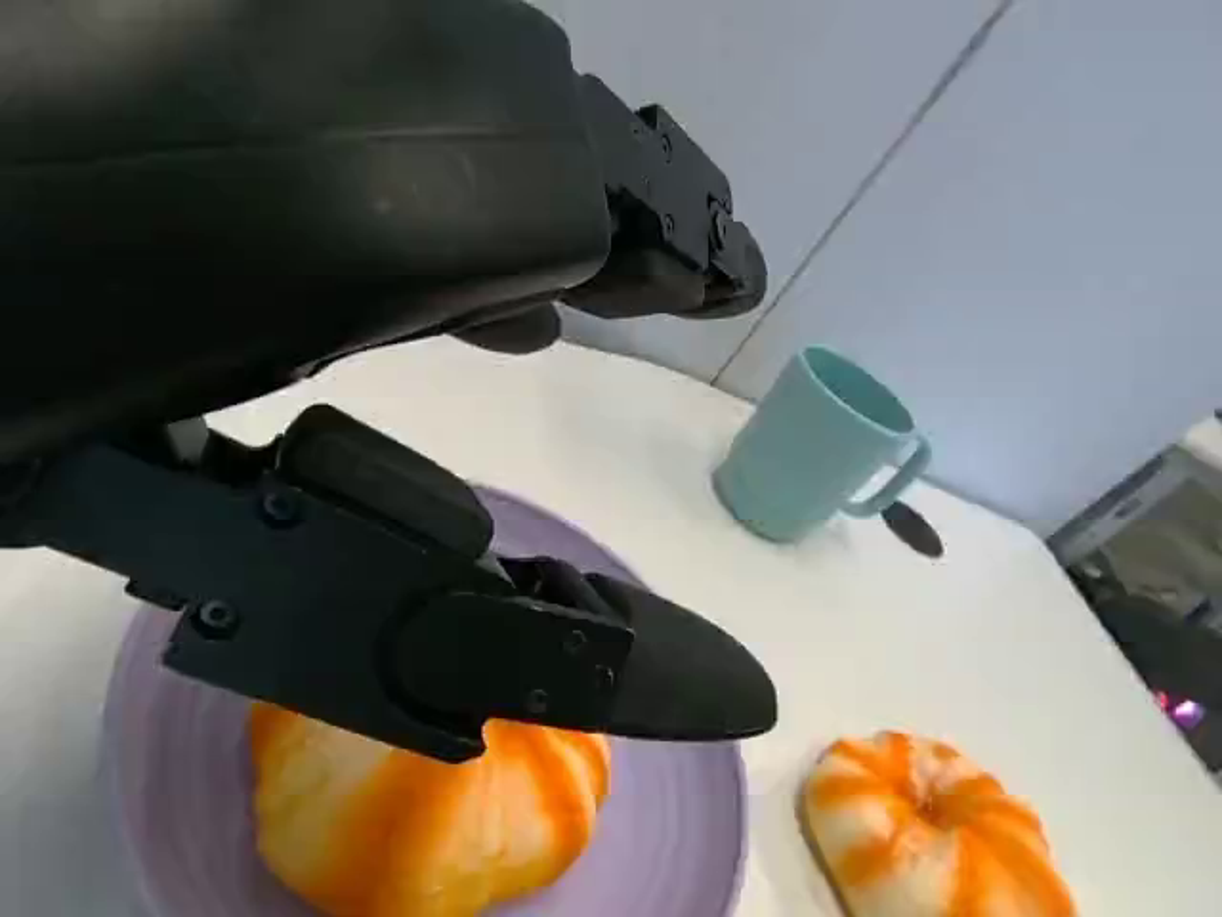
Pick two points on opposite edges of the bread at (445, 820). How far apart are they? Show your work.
Physical size ≈ 8.8 cm
Edges: (253, 806), (592, 831)
Size in pixels = √((592 - 253)² + (831 - 806)²) = 340 px
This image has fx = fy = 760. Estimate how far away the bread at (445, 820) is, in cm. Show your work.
Distance from the camera = focal length · physical size / size in pixels = 760 · 8.8 / 340 = 19.7 cm
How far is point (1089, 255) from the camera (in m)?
0.497
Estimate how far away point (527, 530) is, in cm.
31.4
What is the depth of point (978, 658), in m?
0.468
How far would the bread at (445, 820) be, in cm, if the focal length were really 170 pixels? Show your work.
Distance from the camera = focal length · physical size / size in pixels = 170 · 8.8 / 340 = 4.4 cm
